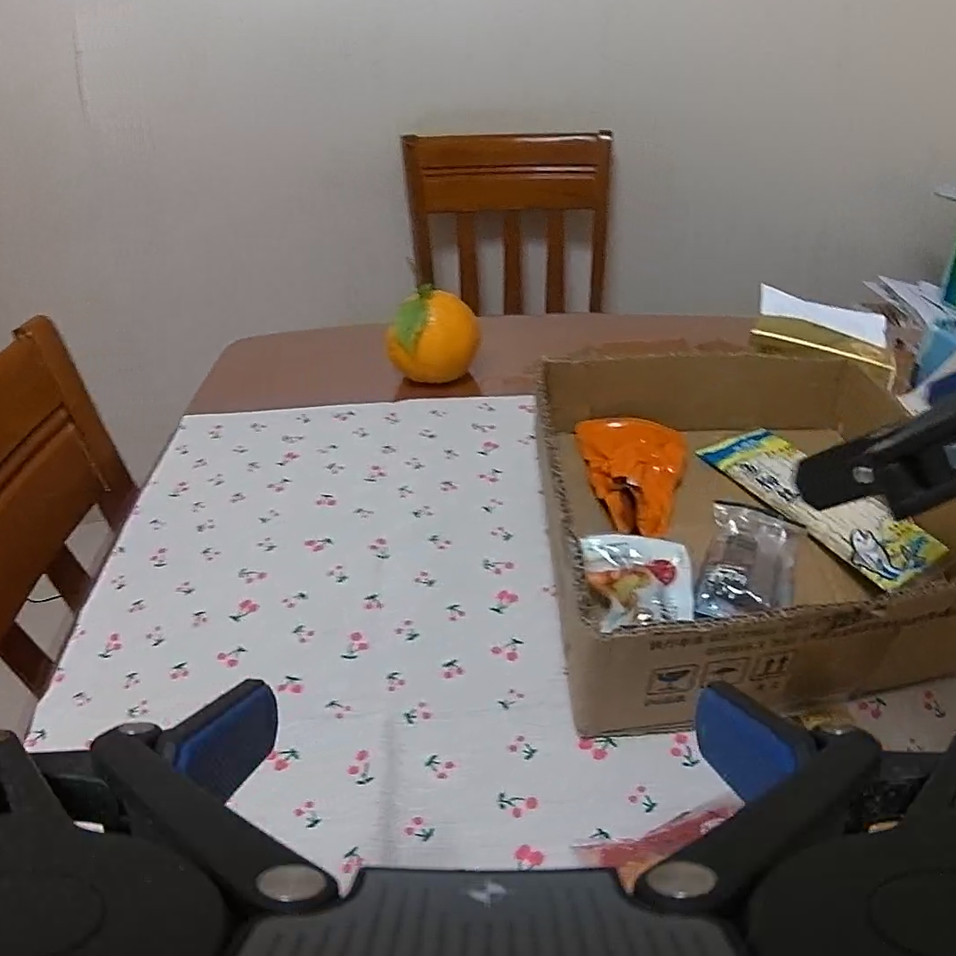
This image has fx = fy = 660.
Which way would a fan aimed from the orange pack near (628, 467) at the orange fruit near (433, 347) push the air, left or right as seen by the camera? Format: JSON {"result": "left"}
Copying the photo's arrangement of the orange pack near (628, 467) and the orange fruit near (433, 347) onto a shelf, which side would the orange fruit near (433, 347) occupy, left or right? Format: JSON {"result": "left"}
